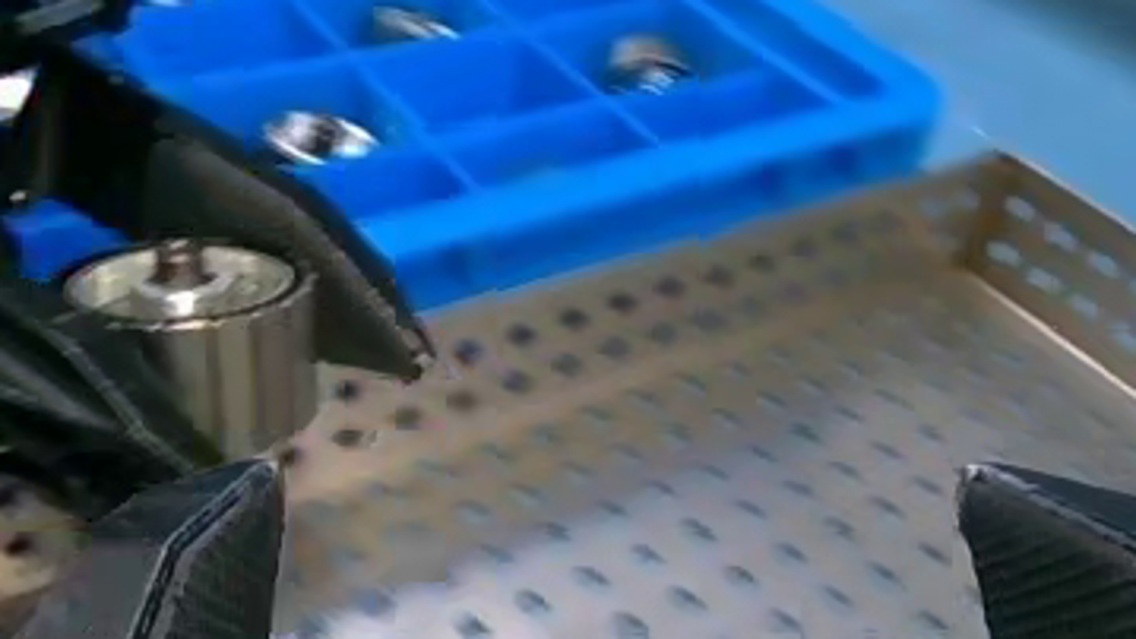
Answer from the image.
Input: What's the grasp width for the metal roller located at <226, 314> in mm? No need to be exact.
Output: Looks like 33 mm.
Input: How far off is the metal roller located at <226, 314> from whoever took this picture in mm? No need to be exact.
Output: The depth is 164 mm.
